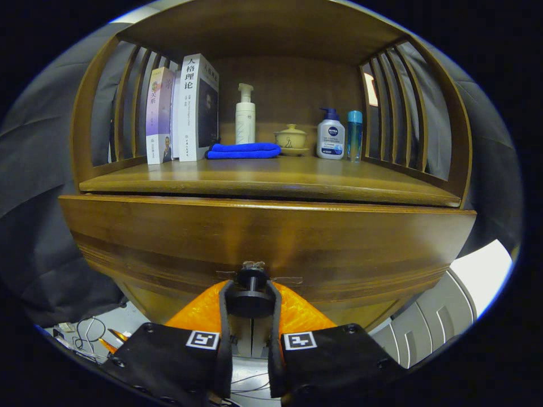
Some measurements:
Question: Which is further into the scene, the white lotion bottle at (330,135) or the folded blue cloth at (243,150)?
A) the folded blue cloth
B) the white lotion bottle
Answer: B

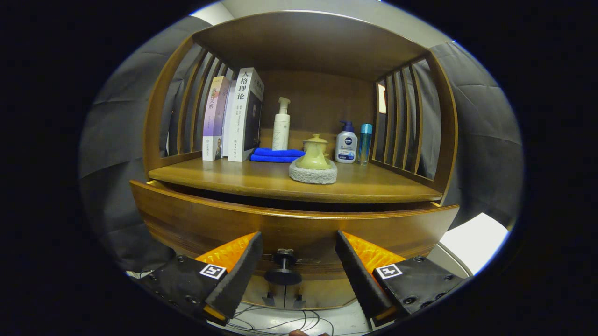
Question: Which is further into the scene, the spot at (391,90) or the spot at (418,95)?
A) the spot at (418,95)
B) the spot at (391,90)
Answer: B

